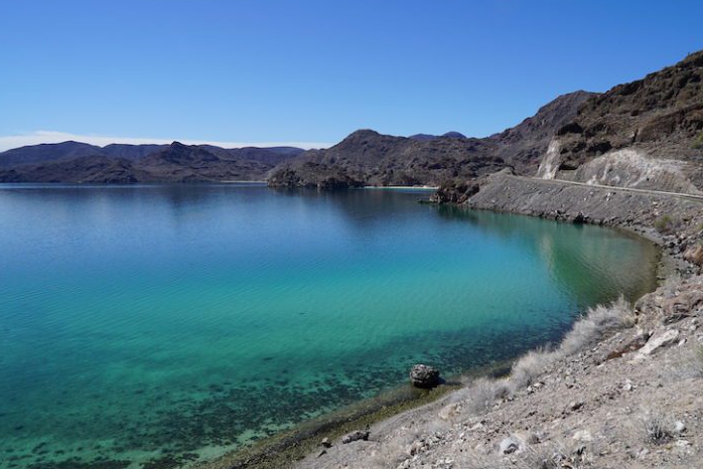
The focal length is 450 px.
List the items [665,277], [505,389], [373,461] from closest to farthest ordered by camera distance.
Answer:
[373,461] → [505,389] → [665,277]

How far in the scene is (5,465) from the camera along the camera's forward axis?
35.5 feet

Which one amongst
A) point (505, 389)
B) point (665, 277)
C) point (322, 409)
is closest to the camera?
point (505, 389)

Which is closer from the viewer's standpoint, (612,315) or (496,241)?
(612,315)

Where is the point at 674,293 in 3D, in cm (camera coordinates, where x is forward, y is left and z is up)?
(1321, -969, -177)

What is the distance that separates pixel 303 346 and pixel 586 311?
13.2m

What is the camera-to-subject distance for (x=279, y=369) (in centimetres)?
1567

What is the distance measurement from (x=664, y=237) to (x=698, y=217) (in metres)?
2.94

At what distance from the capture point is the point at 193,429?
1206 cm

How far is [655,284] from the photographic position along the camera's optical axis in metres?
24.3

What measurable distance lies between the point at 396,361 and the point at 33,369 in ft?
40.8

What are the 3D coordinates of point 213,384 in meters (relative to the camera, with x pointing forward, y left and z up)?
(14.54, 4.41, -4.81)

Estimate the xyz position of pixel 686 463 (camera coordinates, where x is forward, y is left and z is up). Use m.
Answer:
(5.01, -3.80, -2.60)

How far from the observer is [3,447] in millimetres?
11462

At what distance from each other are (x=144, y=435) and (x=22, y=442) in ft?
9.83

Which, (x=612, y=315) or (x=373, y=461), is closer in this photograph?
(x=373, y=461)

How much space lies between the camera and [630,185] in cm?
5786

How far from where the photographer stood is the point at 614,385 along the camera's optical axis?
8.50m

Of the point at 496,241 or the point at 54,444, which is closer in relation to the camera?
the point at 54,444

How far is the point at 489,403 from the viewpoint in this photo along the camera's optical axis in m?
10.5

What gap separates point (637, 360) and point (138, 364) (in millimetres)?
15221

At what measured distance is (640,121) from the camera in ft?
223

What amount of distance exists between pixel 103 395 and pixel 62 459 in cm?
308
